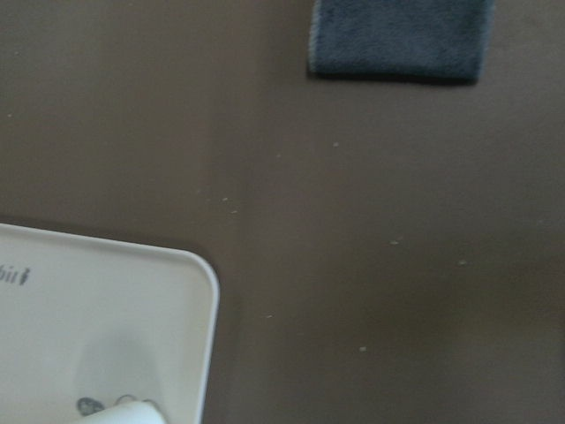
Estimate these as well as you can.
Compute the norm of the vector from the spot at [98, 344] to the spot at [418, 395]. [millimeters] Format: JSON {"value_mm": 258}
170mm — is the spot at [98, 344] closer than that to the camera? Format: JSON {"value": false}
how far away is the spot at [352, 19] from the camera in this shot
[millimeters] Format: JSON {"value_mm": 303}
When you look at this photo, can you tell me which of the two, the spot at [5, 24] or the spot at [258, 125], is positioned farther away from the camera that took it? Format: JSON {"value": "spot at [5, 24]"}
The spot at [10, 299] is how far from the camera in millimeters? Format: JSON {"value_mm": 373}
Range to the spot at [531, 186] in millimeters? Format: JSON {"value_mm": 272}
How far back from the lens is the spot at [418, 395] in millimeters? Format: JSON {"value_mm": 279}
